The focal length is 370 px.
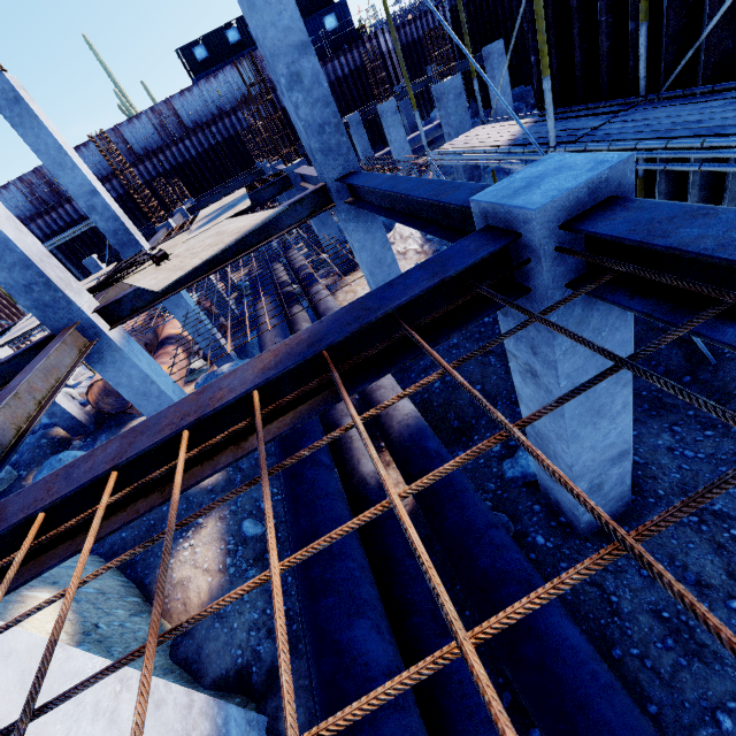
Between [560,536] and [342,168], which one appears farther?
[342,168]

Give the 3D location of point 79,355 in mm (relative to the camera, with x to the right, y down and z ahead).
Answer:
(-4409, -185, 5633)

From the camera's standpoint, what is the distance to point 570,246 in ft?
6.61

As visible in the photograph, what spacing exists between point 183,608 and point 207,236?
6729 millimetres

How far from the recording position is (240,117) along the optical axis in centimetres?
2498

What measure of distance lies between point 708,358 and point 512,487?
2.94 meters

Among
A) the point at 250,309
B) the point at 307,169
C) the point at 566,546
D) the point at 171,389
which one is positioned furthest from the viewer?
the point at 250,309

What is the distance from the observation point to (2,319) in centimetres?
1886

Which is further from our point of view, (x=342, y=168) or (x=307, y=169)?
(x=307, y=169)

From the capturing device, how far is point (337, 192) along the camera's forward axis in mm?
6164

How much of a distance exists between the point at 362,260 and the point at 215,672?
696 centimetres

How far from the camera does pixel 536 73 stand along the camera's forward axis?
6.73m

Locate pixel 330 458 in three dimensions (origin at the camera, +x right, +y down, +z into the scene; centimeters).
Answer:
(-47, 113, 461)

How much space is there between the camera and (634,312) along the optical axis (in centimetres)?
177

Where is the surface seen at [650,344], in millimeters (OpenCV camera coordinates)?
(1008, -84, 1314)

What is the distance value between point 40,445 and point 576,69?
16329mm

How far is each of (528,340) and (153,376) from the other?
21.5 feet

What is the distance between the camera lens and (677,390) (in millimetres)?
1106

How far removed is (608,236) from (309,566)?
10.8 feet

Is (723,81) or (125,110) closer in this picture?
(723,81)

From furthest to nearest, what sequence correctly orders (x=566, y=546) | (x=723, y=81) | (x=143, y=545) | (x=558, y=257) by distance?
1. (x=723, y=81)
2. (x=566, y=546)
3. (x=558, y=257)
4. (x=143, y=545)

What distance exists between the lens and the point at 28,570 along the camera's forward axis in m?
2.15

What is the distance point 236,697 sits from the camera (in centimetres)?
531
